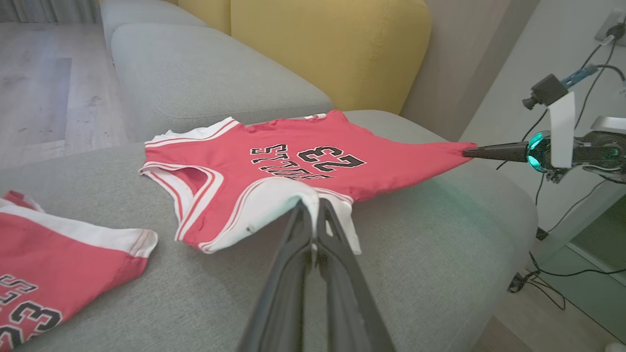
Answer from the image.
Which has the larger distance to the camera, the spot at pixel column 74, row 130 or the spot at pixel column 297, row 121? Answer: the spot at pixel column 74, row 130
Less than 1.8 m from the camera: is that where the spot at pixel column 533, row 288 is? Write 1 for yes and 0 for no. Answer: 1
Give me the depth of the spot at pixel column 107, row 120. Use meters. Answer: 1.053 m
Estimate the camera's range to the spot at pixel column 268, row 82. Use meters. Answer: 0.734 m
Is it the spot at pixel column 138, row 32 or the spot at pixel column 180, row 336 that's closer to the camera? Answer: the spot at pixel column 180, row 336
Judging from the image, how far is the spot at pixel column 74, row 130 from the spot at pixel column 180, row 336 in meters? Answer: 1.230 m
